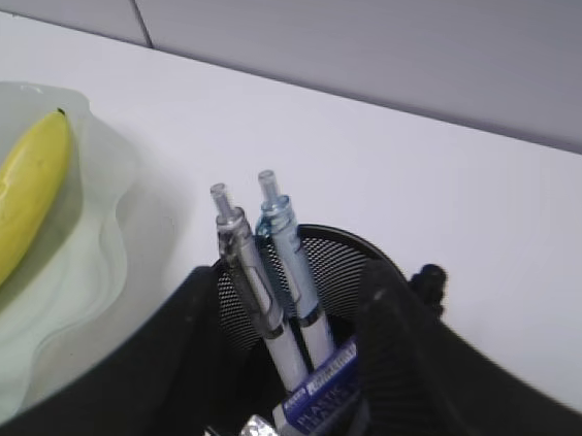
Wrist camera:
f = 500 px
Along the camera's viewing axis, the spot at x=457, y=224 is 28.1 cm out.
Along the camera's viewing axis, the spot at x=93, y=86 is 36.1 cm out.
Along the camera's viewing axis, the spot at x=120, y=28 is 39.1 cm out.
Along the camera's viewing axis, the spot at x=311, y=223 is 29.2 cm out.
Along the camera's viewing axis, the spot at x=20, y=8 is 42.6 cm out.
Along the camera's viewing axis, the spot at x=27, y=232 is 28.5 cm out.
